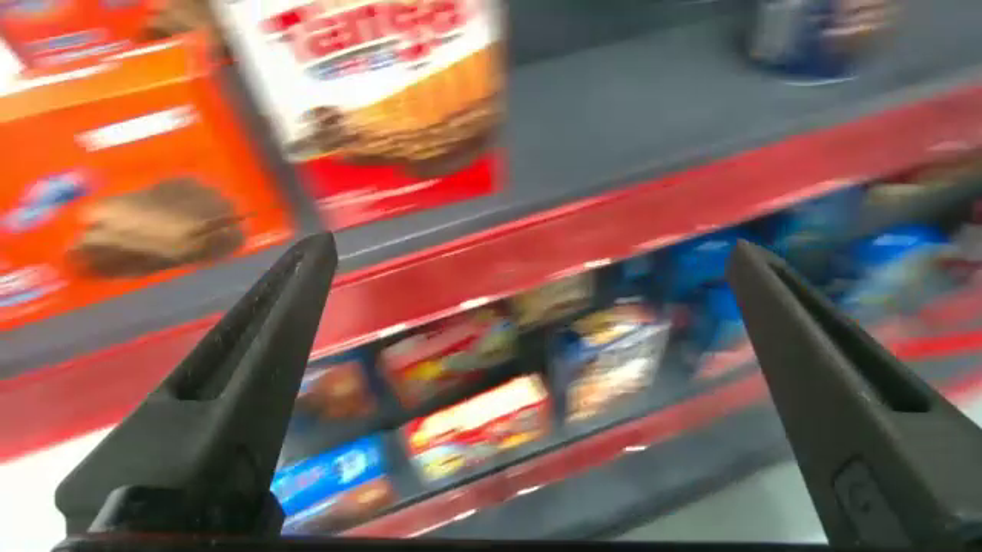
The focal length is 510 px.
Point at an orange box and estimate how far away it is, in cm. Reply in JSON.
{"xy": [141, 198], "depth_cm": 20.9}
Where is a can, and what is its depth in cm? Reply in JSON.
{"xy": [813, 36], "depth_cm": 32.1}
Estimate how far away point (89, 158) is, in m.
0.191
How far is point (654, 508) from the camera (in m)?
0.808
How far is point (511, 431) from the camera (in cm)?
55.1
